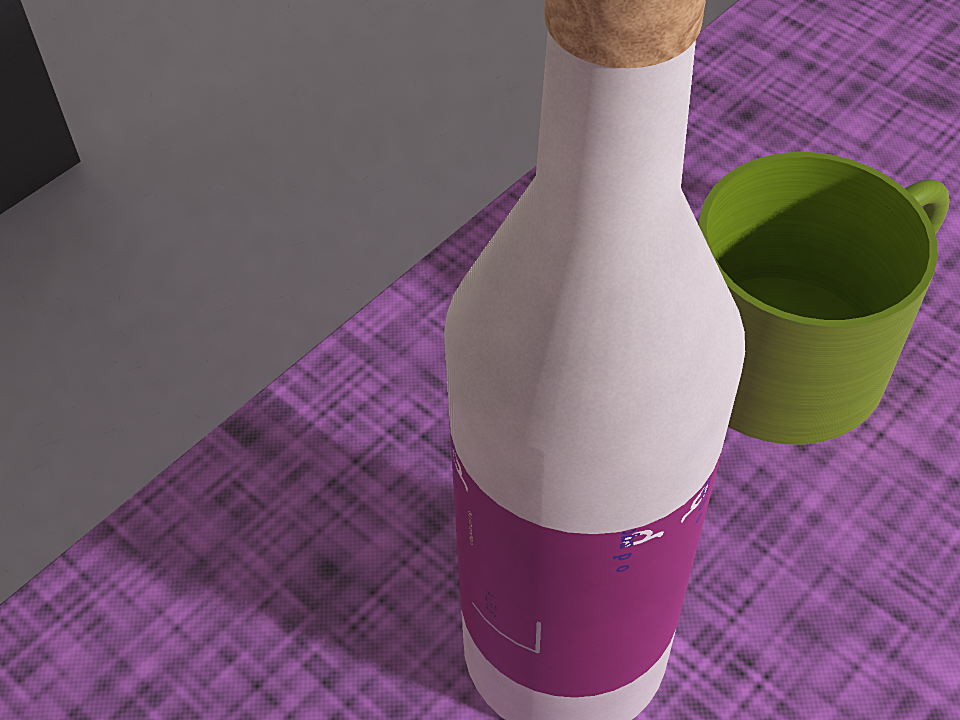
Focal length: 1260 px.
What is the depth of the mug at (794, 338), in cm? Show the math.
Actual size ≈ 11.8 cm
Edges: (771, 441), (837, 156)
Apparent size = √((837 − 771)² + (441 − 156)²) = 293 px
Distance = focal length × actual size / apparent size = 1260 × 11.8 / 293 = 50.7 cm
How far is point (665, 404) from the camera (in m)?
0.292
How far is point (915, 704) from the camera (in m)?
0.451
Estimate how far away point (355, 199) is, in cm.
179.3
